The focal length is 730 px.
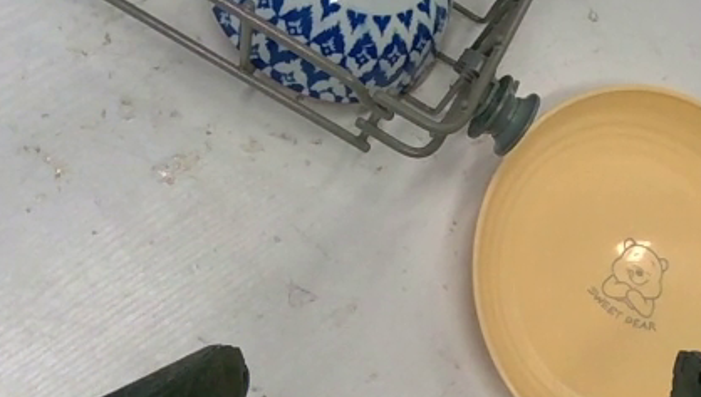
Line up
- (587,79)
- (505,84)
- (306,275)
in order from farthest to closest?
(587,79)
(306,275)
(505,84)

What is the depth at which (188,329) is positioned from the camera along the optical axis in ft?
1.096

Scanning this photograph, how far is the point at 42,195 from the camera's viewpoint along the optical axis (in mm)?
336

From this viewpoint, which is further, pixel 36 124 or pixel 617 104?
pixel 617 104

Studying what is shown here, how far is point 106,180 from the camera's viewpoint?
1.123 ft

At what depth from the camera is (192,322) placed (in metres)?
0.335

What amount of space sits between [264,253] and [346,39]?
10.4cm

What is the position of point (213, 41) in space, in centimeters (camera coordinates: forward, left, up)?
(36.4, 6.1, 7.2)

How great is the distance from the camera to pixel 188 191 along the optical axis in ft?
1.138

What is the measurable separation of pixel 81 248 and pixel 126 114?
0.206 ft

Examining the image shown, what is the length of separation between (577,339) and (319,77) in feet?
0.594

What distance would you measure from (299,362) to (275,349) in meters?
0.012

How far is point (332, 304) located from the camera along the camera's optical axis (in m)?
0.346

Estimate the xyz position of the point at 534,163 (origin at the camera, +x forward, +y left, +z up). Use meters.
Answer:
(0.369, -0.095, 0.018)

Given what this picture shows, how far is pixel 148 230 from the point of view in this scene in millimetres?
340

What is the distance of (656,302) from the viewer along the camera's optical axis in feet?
1.215

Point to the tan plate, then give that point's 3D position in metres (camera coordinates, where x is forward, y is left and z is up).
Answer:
(638, 272), at (0.372, -0.155, -0.039)

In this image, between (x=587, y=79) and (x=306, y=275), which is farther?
(x=587, y=79)
